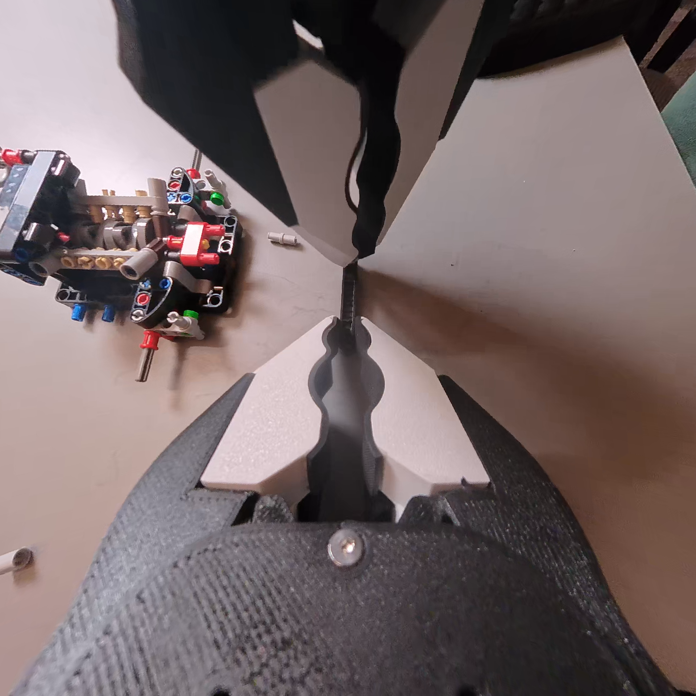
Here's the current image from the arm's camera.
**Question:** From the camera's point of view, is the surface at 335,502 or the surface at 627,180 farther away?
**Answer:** surface at 627,180

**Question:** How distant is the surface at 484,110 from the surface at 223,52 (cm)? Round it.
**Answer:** 22

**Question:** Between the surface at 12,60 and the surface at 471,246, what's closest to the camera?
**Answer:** surface at 471,246

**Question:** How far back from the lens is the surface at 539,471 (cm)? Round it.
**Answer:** 7

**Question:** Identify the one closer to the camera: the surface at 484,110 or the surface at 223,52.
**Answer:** surface at 223,52

